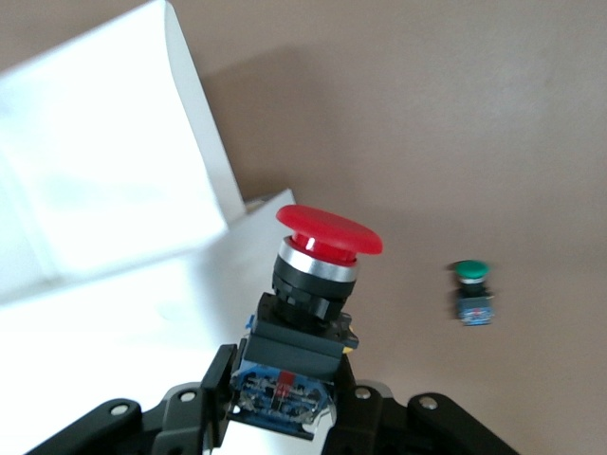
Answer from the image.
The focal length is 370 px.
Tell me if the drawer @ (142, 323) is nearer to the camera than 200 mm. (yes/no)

No

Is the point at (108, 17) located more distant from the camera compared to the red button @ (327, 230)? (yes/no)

Yes

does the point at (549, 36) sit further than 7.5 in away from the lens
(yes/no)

Yes

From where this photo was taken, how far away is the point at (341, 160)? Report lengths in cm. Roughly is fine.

Estimated at 47 cm.

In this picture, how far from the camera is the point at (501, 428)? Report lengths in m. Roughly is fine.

Close to 0.53 m.

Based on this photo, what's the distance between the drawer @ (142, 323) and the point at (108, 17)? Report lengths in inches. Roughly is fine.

Roughly 16 in in a straight line.

